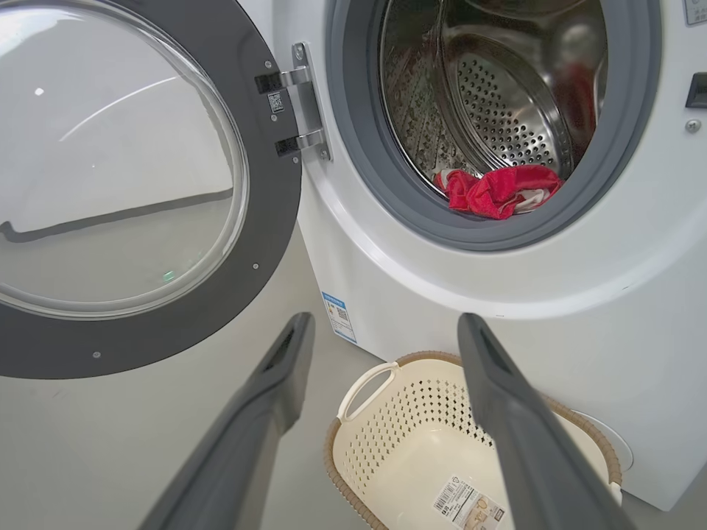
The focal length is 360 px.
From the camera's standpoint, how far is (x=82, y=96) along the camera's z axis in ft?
1.150

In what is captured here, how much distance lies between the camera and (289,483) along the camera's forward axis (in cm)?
52.6

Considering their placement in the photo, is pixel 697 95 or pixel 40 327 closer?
pixel 697 95

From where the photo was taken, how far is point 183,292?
46.3 cm

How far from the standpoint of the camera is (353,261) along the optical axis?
56.3 centimetres

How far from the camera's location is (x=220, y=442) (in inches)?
2.59

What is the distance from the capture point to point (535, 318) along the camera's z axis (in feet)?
1.216

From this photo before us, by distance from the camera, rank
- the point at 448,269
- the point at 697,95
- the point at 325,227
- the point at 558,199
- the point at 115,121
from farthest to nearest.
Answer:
the point at 325,227 > the point at 448,269 > the point at 115,121 > the point at 558,199 > the point at 697,95

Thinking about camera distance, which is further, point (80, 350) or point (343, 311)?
point (343, 311)

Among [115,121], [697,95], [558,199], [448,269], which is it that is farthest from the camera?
[448,269]

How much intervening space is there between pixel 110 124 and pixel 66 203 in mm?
92

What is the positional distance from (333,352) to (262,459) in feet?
2.243

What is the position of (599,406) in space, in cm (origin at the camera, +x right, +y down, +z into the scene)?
(26.3, 15.3, 36.8)

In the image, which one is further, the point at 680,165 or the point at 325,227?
the point at 325,227

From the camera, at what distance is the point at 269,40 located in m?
0.444

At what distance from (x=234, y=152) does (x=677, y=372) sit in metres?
0.505

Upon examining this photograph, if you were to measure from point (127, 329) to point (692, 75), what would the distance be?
0.566 m

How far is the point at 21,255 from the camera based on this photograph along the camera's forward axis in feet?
1.194

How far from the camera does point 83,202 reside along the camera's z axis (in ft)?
1.256

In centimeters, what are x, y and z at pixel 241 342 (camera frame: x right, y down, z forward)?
(-24.8, 17.3, 81.3)

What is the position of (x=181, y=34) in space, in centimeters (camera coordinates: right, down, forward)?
(-17.5, -23.5, 36.6)

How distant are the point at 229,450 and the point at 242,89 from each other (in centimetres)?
43.6

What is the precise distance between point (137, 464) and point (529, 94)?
906 mm
